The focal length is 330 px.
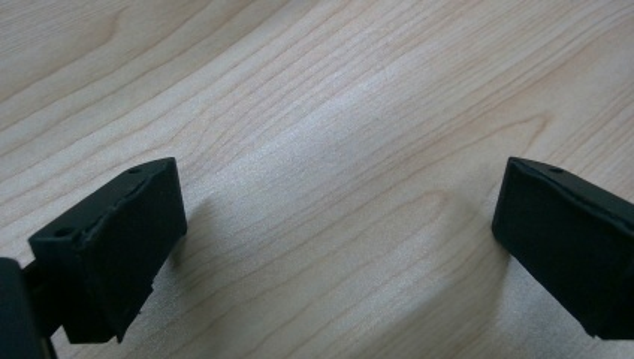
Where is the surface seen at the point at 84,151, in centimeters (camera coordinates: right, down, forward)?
(-7.6, -0.9, 10.5)

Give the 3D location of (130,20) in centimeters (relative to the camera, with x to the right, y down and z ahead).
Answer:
(-7.3, -6.3, 12.7)

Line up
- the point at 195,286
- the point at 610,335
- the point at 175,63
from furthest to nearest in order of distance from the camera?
1. the point at 175,63
2. the point at 195,286
3. the point at 610,335

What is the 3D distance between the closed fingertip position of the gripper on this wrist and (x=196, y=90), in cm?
6.2

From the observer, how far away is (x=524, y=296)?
8.9cm

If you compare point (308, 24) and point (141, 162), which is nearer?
point (141, 162)

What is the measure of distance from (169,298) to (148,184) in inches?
1.43

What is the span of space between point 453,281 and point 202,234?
7.3cm

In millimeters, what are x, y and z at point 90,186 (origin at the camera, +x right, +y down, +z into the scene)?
(-71, 2, 101)

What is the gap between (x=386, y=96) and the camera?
114 millimetres

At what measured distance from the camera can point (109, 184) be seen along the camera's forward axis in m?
0.07

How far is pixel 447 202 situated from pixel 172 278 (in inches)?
3.30

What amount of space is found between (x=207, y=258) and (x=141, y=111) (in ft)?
0.19

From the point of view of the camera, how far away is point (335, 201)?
100mm

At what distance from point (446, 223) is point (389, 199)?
18 mm

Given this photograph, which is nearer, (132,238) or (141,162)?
(132,238)

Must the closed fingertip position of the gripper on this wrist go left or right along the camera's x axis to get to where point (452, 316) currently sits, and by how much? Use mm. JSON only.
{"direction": "right", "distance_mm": 27}

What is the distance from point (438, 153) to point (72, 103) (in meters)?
0.13

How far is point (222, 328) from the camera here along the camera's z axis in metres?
0.09

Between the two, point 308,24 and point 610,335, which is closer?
point 610,335

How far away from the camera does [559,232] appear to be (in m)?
0.07

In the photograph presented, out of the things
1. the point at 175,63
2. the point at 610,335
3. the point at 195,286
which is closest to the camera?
the point at 610,335

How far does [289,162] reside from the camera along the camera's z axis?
0.343 ft

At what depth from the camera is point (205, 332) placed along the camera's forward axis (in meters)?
0.09

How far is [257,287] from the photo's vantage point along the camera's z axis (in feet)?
0.29

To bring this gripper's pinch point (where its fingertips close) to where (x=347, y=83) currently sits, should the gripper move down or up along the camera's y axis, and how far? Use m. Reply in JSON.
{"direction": "up", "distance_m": 0.037}

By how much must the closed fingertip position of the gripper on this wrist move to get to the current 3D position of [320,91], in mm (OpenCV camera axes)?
(-9, -33, 3)
